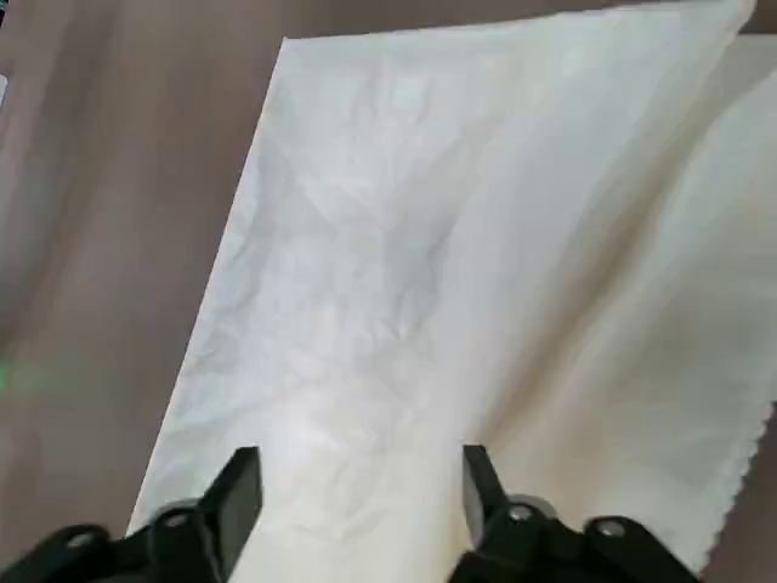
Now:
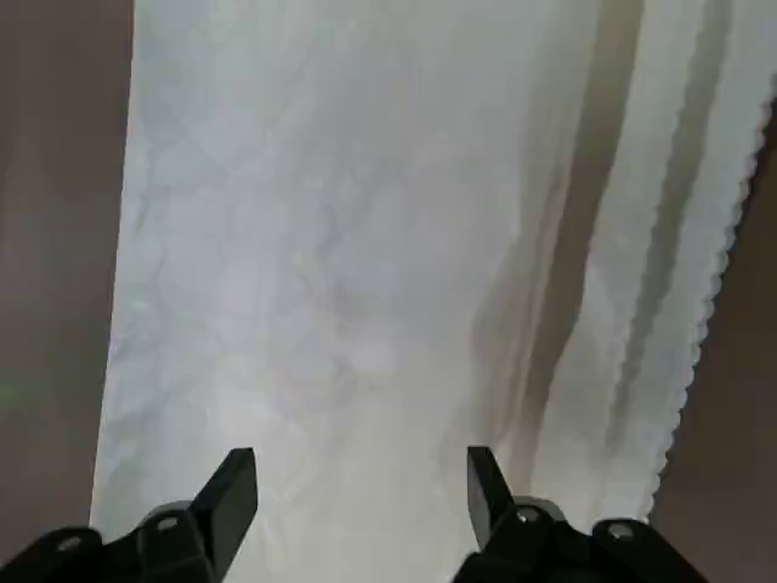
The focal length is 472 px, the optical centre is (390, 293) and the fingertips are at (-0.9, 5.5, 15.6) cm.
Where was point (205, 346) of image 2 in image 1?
[281, 375]
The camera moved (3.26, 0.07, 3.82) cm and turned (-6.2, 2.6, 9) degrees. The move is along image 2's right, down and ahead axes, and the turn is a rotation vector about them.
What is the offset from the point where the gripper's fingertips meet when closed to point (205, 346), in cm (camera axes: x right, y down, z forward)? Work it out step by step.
In image 1: (281, 375)
Lens distortion: small
Corrected for the turn = (281, 375) rotated by (6.2, -2.6, -9) degrees = (270, 342)
Disparity in x = 270 - 205 = 65 px
Pixels from centre = 270 - 390 = -120 px
Depth = (focal length × move right - pixels from centre × move ahead) / disparity = (472 × 3.26 - (-120) × 3.82) / 65 = (1538.72 - (-458.4)) / 65 = 1997.12 / 65 = 30.7 cm
Right of the camera = (x - centre x) × depth / focal length = (205 - 390) × 30.7 / 472 = -12.0 cm
Down from the camera = (y - centre y) × depth / focal length = (346 - 293) × 30.7 / 472 = 3.4 cm
From the fingertips = (right, down, depth) - fingertips = (-12.0, 3.4, 30.7) - (-0.9, 5.5, 15.6) = (-11.1, -2.1, 15.1) cm
Between the fingers? no
